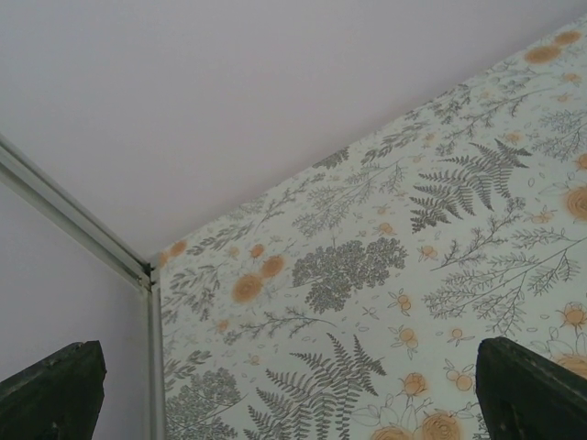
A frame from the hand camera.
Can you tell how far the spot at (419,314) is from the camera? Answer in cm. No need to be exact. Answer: From where the picture was taken, the spot at (419,314) is about 37 cm away.
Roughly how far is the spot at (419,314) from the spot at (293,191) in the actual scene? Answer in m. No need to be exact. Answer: The estimated distance from the spot at (293,191) to the spot at (419,314) is 0.26 m.
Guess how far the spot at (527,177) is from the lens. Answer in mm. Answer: The range from the camera to the spot at (527,177) is 421 mm.
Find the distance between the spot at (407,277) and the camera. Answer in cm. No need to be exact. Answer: Measured from the camera, the spot at (407,277) is 40 cm away.
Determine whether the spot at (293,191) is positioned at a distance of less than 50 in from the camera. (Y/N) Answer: Y.
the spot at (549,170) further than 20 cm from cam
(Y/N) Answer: Y.
